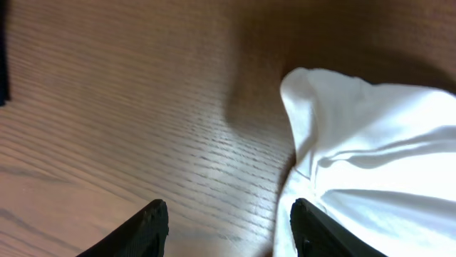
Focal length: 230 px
In the photo, the white cloth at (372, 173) is found to the right of the gripper.
The approach depth from the fingertips to the white cloth is about 41 millimeters.
